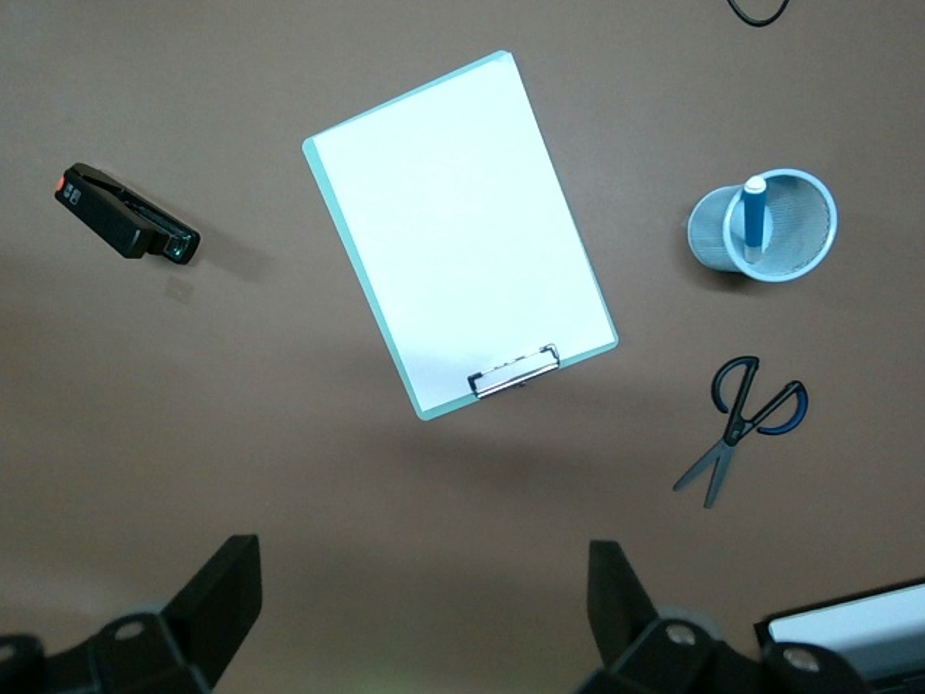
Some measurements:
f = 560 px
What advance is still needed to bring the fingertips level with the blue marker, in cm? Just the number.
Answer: 27.9
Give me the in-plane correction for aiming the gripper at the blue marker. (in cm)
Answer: right 23.6, then up 15.2
